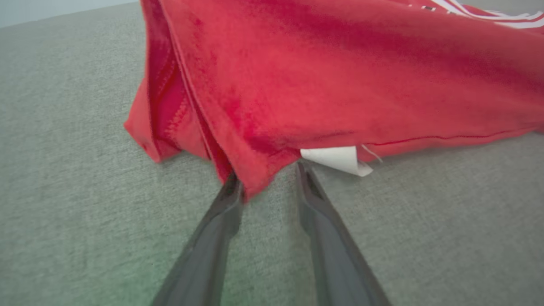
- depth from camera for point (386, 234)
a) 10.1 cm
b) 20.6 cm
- a) 10.1 cm
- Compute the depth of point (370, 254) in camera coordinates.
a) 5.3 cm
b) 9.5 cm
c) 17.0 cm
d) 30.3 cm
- b) 9.5 cm
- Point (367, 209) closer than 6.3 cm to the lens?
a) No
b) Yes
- a) No
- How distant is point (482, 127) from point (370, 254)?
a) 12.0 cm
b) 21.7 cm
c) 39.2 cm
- a) 12.0 cm
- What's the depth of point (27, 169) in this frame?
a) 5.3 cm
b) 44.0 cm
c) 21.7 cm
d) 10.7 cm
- d) 10.7 cm
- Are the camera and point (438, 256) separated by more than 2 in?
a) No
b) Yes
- b) Yes
